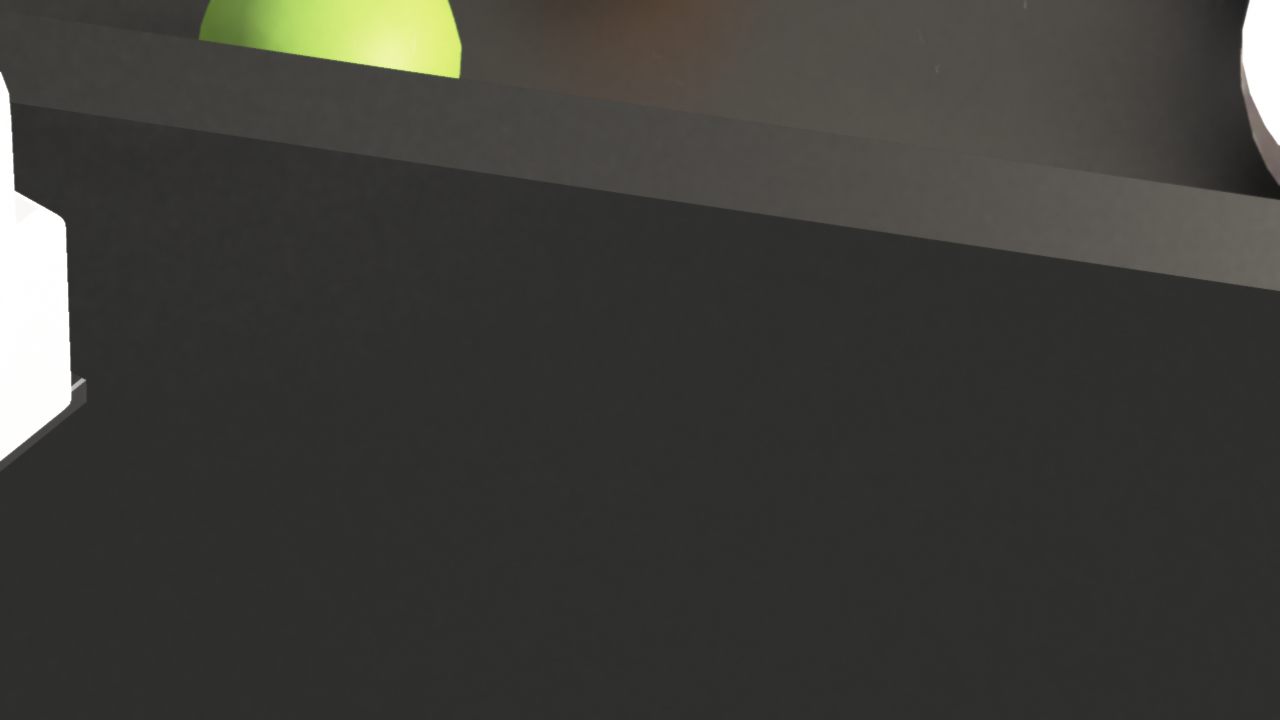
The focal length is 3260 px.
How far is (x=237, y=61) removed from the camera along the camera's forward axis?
55.5 centimetres

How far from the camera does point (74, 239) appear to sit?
22.56 inches

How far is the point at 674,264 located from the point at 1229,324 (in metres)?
0.095

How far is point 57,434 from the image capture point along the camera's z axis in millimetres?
621

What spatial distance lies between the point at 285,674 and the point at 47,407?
16.7 cm

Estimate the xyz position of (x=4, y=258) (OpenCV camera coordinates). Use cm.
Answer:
(-9.0, -1.4, 46.2)

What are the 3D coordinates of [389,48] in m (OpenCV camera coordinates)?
(-0.062, -0.078, 0.811)

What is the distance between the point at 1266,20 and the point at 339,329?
37.2 centimetres

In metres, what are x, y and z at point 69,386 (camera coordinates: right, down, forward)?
(-0.093, 0.004, 0.529)

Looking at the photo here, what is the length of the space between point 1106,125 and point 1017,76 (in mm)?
28

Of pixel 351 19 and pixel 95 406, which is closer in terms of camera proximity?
pixel 95 406

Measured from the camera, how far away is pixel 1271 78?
876 mm

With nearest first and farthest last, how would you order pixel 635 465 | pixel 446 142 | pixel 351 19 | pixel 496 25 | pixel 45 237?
pixel 45 237
pixel 446 142
pixel 635 465
pixel 351 19
pixel 496 25

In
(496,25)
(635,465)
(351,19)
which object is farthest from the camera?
(496,25)

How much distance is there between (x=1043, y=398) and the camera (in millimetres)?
574

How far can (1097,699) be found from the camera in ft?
2.131

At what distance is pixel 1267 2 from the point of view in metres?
0.866

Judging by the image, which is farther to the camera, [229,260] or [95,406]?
[95,406]

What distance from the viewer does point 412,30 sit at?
2.677 ft

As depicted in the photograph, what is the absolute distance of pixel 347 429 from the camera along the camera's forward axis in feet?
1.996

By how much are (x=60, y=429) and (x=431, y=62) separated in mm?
227

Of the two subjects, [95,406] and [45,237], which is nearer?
[45,237]

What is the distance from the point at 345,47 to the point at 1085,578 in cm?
27.4
